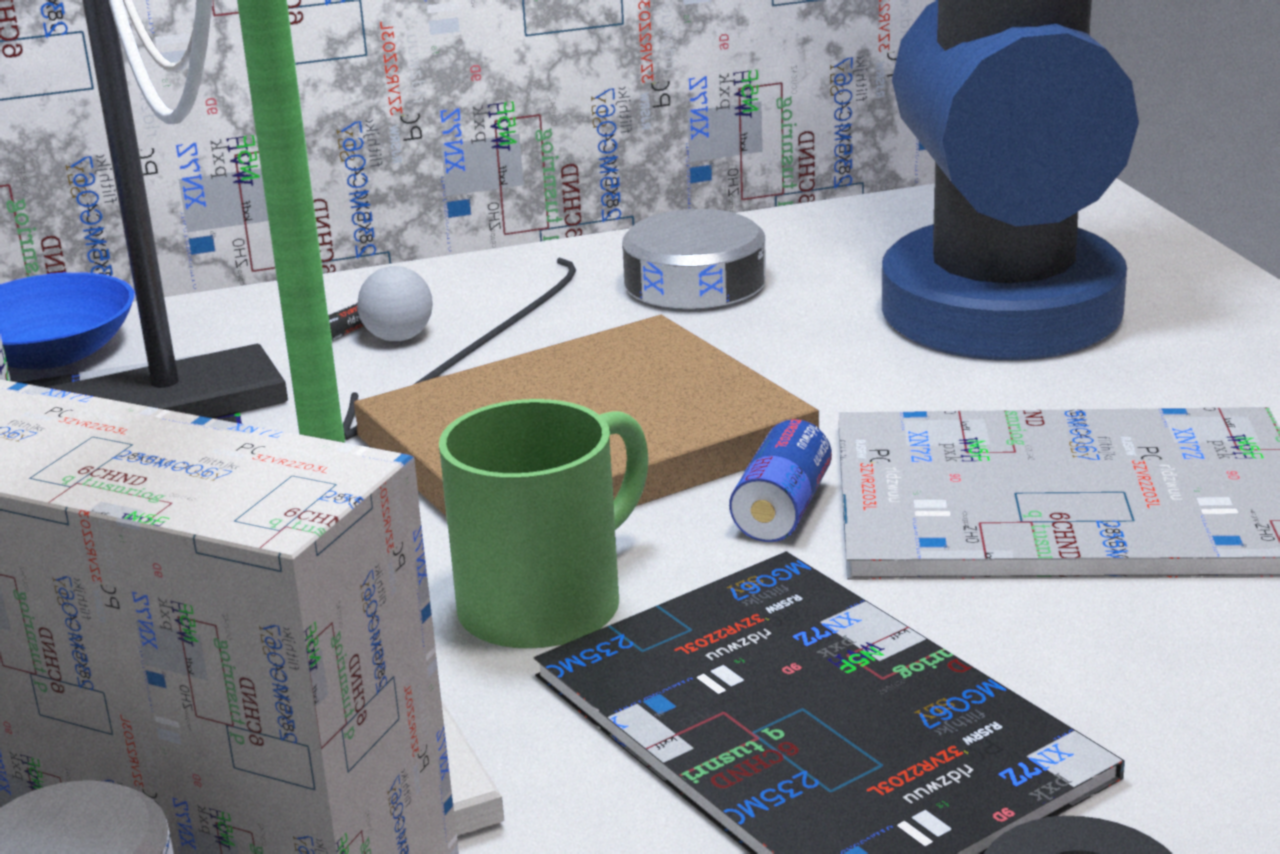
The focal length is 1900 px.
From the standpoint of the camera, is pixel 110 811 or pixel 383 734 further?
pixel 383 734

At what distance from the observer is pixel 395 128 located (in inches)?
51.06

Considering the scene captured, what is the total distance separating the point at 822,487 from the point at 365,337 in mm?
318

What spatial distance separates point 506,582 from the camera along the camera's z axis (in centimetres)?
78.5

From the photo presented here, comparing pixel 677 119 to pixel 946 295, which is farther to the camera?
pixel 677 119

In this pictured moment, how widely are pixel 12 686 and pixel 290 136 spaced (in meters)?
0.186

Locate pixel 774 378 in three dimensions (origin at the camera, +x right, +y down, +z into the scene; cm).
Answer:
(7.2, -2.6, 102.2)

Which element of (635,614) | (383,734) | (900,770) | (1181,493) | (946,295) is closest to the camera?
(383,734)

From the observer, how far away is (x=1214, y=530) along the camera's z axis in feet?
2.747

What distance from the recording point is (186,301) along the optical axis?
1158 mm

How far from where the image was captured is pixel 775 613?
0.796 meters

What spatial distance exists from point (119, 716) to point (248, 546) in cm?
8.6

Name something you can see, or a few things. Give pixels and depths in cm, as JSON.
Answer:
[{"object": "bowl", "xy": [60, 316], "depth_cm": 112.4}]

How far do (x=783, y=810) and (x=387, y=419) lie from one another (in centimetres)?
35.4

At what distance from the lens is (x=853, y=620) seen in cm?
78.8

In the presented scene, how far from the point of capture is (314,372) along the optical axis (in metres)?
0.630

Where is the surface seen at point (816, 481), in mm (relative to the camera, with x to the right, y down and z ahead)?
(82, 25, 881)

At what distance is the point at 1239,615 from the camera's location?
0.795 metres
